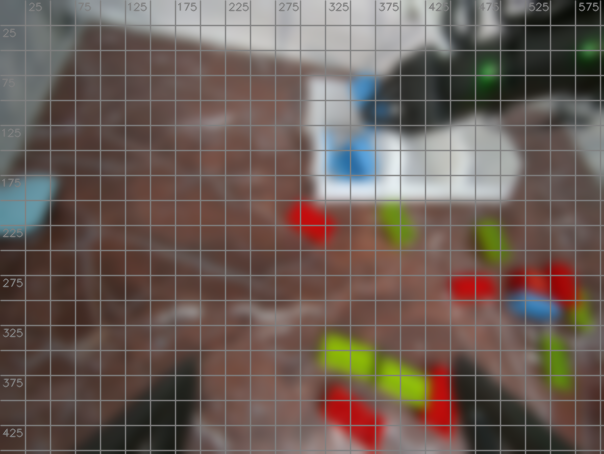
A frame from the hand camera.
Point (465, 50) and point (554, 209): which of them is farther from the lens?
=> Point (554, 209)
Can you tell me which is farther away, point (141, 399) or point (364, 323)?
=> Point (364, 323)
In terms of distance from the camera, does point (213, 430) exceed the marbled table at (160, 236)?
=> No
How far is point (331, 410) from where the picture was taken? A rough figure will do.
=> 27 centimeters
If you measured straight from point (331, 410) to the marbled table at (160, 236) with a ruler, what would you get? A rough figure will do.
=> 28 centimeters
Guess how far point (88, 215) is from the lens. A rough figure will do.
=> 34 centimeters
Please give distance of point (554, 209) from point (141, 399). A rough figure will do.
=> 71 centimeters
